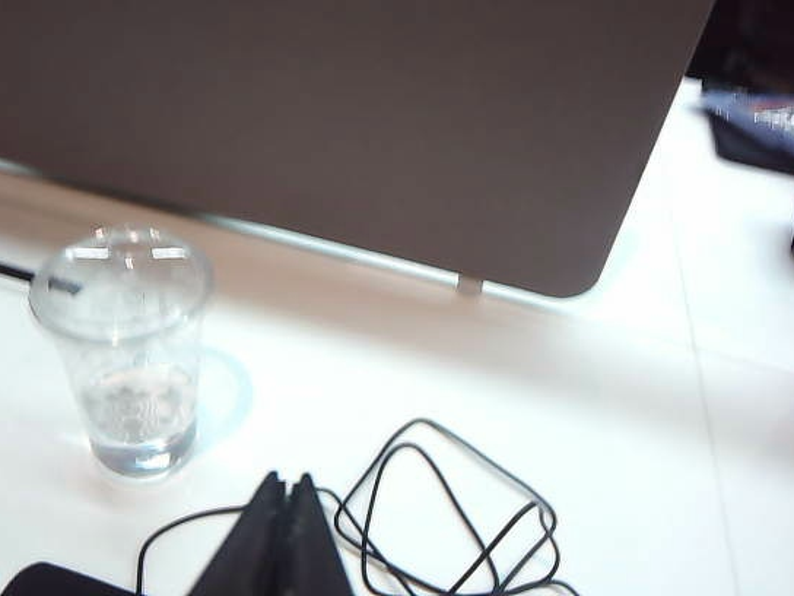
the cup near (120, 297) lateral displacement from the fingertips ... Left by 0.122m
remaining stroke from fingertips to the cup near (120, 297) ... 0.226m
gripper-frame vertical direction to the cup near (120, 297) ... Down
